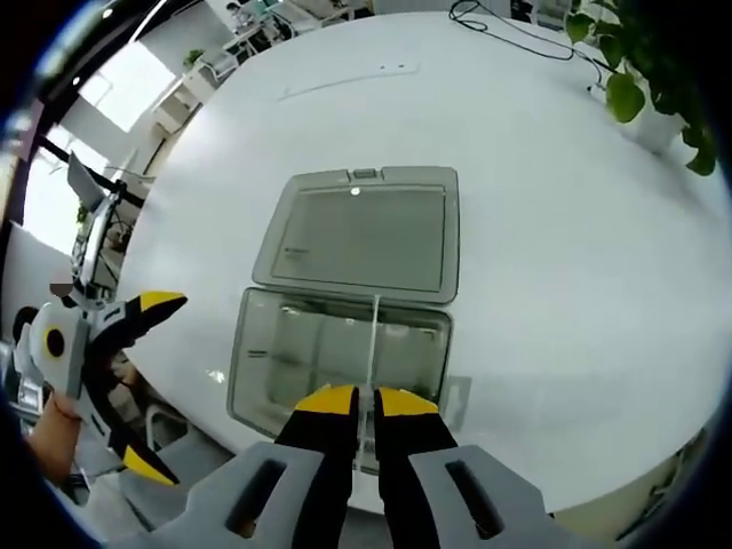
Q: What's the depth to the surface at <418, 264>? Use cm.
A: 16.7 cm
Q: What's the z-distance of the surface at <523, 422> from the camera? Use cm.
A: 13.6 cm
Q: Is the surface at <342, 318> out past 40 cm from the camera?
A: no
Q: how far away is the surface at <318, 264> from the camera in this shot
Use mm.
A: 190 mm
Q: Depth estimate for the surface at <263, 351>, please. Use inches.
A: 7.9 in
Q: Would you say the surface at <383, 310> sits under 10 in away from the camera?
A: yes
